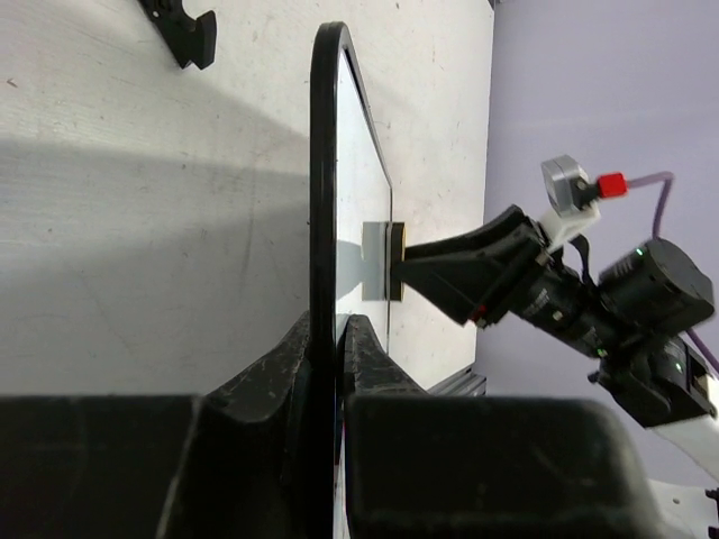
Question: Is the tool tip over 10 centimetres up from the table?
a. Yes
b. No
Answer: a

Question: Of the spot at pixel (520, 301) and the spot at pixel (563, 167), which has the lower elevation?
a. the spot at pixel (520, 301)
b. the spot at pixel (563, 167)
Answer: a

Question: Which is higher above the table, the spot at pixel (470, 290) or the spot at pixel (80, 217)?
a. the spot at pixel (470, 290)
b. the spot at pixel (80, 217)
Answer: a

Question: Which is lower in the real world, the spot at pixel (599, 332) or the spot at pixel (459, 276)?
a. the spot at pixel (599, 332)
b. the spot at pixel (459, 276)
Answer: b

